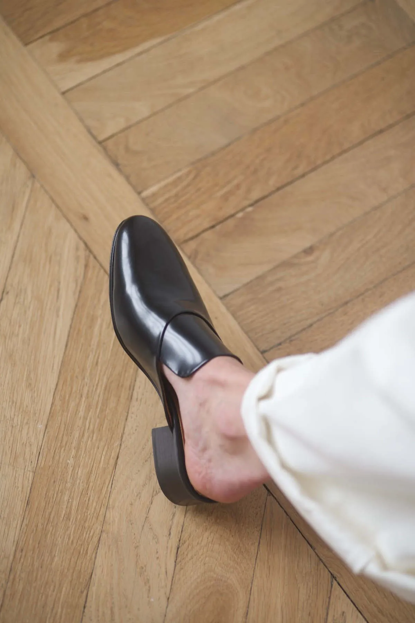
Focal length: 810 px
I'd like to know the width of the black leather shoe located at (159, 333).

Approximately 8.0 cm.

